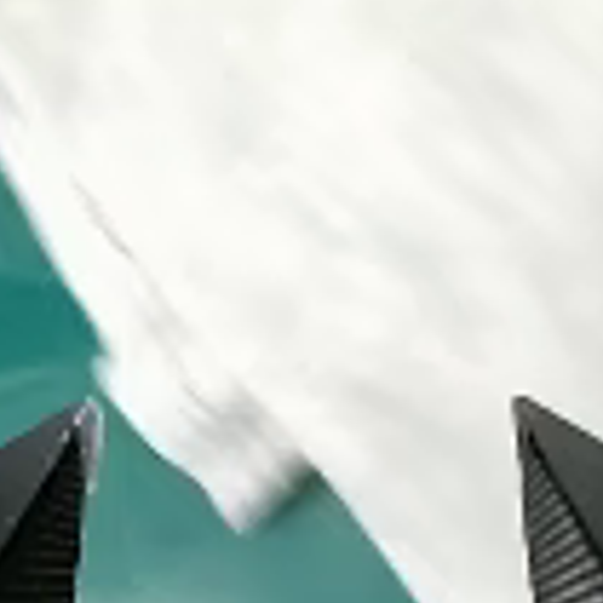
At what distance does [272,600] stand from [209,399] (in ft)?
0.162

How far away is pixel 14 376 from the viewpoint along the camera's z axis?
36.6 cm

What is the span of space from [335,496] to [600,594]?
0.564 ft

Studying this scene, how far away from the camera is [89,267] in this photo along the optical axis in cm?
34.1

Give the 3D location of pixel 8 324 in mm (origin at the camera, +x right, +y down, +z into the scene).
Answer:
(-83, 7, 368)

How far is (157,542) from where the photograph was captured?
332 millimetres

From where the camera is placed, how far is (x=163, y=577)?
0.332m

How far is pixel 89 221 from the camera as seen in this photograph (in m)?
0.340

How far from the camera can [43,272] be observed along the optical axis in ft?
1.183

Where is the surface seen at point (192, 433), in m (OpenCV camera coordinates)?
(-0.027, 0.032, 0.323)

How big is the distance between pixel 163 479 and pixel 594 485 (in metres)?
0.204

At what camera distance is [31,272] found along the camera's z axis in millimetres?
363

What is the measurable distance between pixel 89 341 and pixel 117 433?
2.7 cm

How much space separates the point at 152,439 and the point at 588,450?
0.194 metres

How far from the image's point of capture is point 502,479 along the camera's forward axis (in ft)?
0.902

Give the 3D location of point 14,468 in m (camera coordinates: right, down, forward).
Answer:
(-0.032, 0.018, 0.144)

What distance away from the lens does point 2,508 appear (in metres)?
0.134
